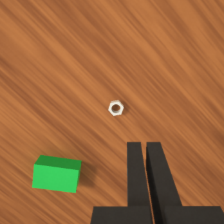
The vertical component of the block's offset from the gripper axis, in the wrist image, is 6.2 cm down.
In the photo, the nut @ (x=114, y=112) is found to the left of the gripper.
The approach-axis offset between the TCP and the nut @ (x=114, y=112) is 9.1 cm.
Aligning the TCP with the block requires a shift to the left.
